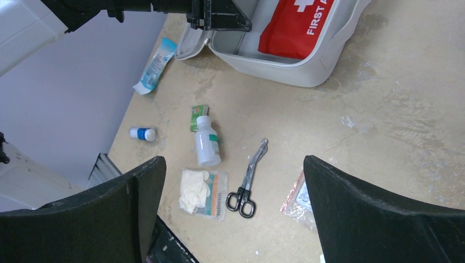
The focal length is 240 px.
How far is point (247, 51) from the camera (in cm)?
49.2
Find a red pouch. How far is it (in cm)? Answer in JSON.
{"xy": [289, 35], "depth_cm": 41.2}
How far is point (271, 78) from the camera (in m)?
0.423
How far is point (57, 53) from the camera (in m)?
0.586
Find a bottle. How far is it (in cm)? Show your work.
Position in the image: (209, 158)
Endpoints: (204, 115), (210, 166)
Apparent span = sqrt((210 - 204)^2 + (166 - 115)^2) = 51 px
Physical span: about 10.5 cm
Depth = focal length * physical span / apparent span = 240 * 10.5 / 51 = 49.4 cm
